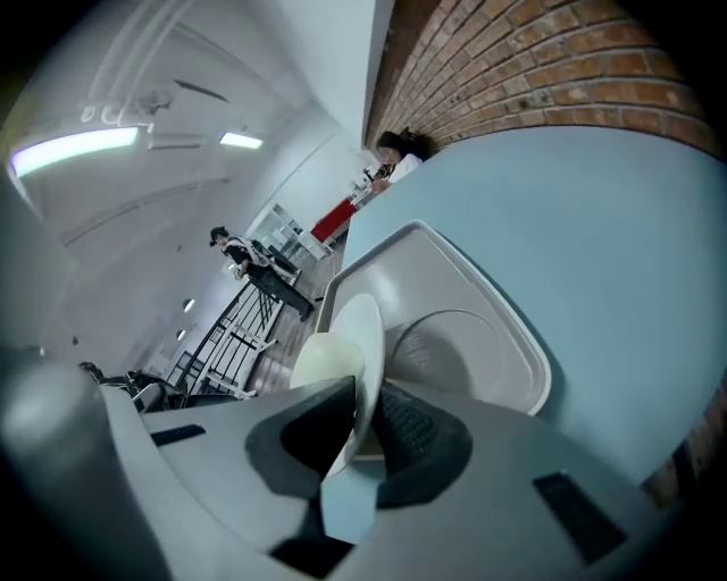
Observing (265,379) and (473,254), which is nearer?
(473,254)

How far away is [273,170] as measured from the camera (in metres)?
3.335

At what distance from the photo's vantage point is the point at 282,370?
6.333 ft

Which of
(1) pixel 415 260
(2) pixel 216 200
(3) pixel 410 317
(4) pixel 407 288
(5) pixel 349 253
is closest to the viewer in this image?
(3) pixel 410 317

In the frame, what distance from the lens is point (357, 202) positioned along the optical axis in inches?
63.99

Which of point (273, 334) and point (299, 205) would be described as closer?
point (273, 334)

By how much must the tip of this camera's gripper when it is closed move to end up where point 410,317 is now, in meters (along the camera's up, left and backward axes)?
(0.029, -0.056, -0.072)

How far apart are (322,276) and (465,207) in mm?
3171

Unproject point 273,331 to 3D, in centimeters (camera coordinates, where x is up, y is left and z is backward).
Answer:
(-72.8, 178.4, -309.8)

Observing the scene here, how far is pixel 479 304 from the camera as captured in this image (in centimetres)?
13.1

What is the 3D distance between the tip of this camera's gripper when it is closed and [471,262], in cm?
18.8

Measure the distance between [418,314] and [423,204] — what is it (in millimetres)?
374

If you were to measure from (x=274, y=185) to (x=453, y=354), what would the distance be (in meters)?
4.965

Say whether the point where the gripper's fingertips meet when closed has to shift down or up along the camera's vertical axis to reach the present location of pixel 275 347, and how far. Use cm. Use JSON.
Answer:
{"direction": "down", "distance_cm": 80.0}

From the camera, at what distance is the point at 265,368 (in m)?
2.291

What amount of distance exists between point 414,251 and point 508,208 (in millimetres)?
164

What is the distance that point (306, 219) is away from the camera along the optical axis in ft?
13.369

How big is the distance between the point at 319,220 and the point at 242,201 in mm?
2354

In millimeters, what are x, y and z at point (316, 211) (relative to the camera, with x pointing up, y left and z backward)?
(2072, 1195, -3948)

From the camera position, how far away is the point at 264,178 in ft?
11.248

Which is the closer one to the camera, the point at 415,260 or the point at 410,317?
the point at 410,317

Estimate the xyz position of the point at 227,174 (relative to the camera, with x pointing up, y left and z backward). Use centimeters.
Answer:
(285.8, 323.0, -292.0)

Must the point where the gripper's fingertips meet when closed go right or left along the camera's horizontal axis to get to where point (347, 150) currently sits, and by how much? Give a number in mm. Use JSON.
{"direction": "left", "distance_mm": 373}

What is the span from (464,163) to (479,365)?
62.5 cm

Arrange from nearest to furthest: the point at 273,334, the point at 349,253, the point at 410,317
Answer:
the point at 410,317 → the point at 349,253 → the point at 273,334

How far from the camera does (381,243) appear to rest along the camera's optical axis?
0.330 metres

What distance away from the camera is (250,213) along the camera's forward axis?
3937 millimetres
